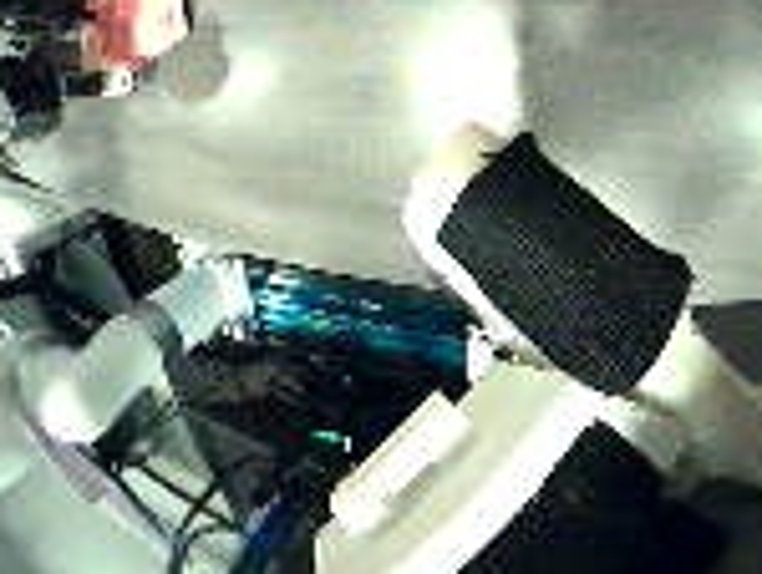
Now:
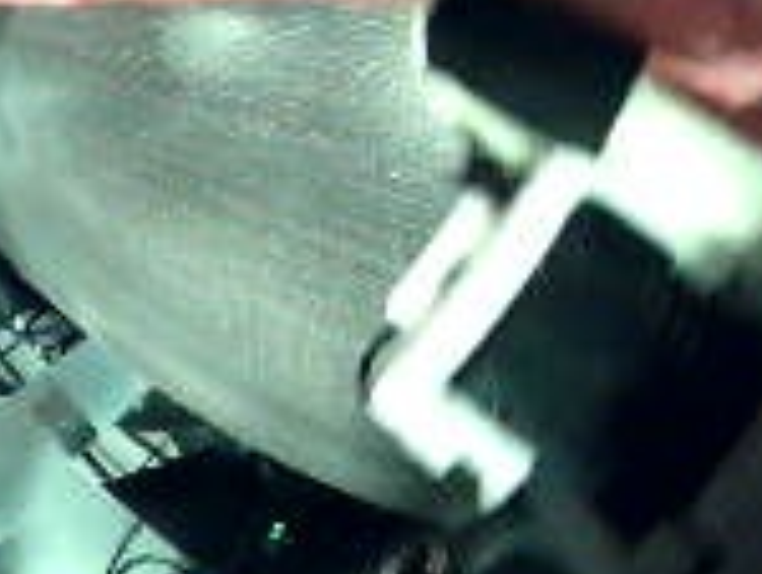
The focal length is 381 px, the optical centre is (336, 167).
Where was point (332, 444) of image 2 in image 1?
[368, 216]
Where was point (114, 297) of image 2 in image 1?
[229, 173]
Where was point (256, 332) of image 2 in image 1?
[322, 140]
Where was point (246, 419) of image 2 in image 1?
[315, 231]
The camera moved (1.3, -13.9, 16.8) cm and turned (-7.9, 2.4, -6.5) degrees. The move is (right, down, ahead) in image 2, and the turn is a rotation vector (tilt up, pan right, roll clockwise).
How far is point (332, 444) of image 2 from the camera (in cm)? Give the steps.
Match in image 1: (368, 216)
Lens distortion: too large to triangulate
Estimated depth ≈ 16.5 cm
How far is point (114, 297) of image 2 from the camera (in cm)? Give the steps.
Match in image 1: (229, 173)
Lens distortion: too large to triangulate
Estimated depth ≈ 20.7 cm
